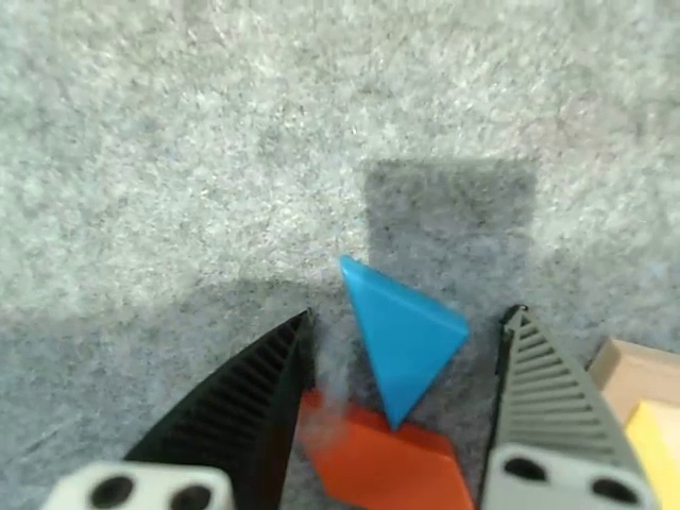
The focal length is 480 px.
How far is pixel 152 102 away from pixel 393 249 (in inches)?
2.35

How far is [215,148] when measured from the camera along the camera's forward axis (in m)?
0.102

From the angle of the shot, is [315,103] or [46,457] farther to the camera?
[46,457]

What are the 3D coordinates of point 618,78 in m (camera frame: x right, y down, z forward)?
(0.055, -0.035, 0.094)

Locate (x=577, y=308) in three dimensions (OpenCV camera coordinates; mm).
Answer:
(56, 13, 113)

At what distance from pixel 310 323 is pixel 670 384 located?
0.084m

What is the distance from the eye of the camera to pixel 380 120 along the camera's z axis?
9.9 centimetres

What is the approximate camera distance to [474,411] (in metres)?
0.125

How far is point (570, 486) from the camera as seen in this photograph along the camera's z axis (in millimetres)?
69

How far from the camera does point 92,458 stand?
135 millimetres

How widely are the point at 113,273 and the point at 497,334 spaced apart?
0.093 metres

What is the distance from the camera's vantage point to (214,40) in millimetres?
94

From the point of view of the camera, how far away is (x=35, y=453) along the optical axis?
135mm

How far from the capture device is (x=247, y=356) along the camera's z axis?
0.104m

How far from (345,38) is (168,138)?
4.2 centimetres

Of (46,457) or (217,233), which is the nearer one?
(217,233)

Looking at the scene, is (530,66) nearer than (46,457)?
Yes

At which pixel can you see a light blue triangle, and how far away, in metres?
(404, 335), 0.108 metres
